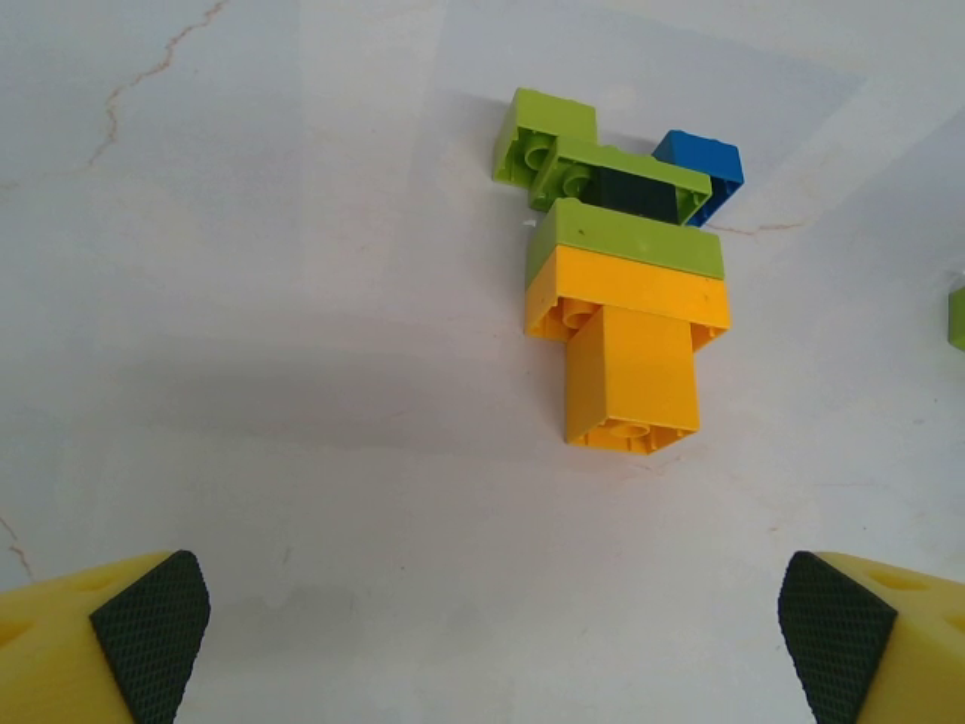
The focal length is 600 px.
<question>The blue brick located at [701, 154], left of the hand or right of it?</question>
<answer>right</answer>
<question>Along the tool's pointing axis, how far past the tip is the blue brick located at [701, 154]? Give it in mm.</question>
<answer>173</answer>
